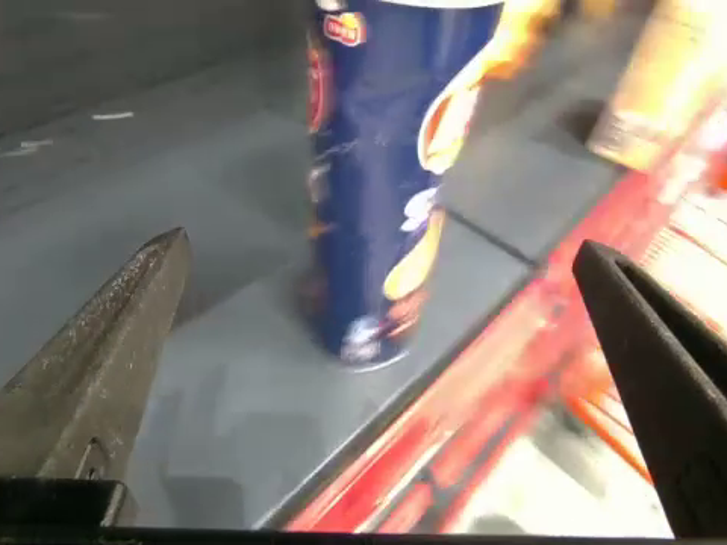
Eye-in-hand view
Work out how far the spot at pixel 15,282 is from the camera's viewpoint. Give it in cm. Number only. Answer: 30.0
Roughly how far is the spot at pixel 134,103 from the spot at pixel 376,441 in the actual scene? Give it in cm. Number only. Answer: 30.0
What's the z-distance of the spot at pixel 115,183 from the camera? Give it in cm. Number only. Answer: 36.8
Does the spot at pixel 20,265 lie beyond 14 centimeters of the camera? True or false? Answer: True
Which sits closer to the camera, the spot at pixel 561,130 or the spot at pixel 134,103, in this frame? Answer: spot at pixel 134,103
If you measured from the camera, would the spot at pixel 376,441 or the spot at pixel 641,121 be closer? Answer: spot at pixel 376,441
